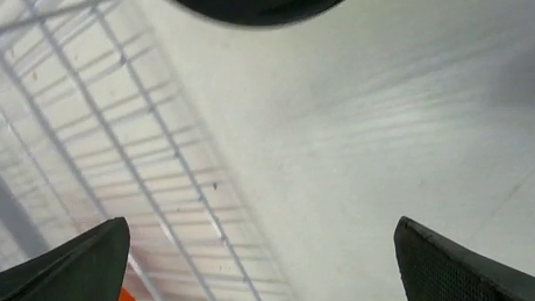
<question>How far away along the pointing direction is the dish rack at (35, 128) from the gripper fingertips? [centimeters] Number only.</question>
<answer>19.2</answer>
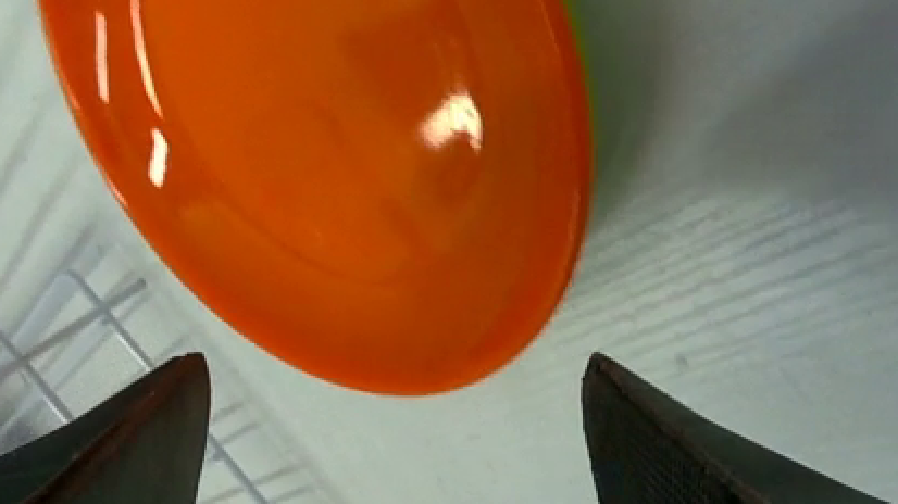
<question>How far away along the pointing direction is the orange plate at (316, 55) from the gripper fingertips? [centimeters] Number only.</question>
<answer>6.8</answer>
